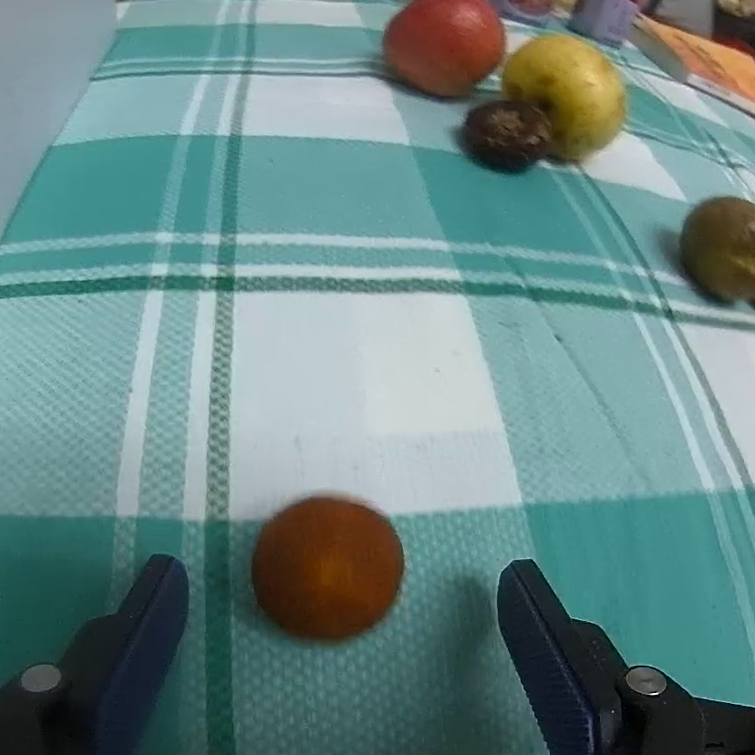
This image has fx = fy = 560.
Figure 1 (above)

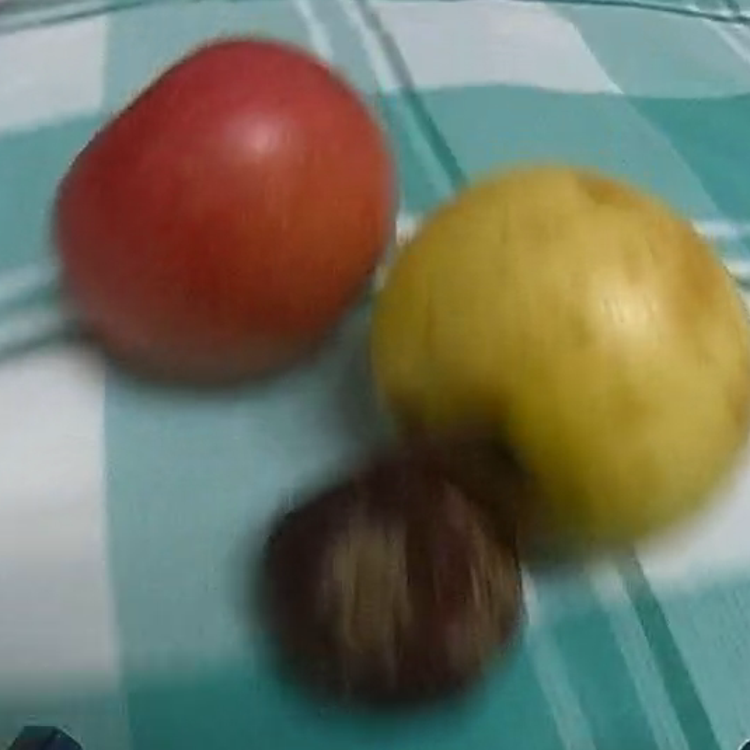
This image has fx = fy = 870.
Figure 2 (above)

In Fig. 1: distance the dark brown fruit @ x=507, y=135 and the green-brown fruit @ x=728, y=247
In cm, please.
Roughly 11.0 cm.
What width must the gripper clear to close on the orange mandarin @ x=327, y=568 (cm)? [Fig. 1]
It measures about 3.2 cm.
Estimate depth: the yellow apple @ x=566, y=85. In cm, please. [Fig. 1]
That's 21.6 cm.
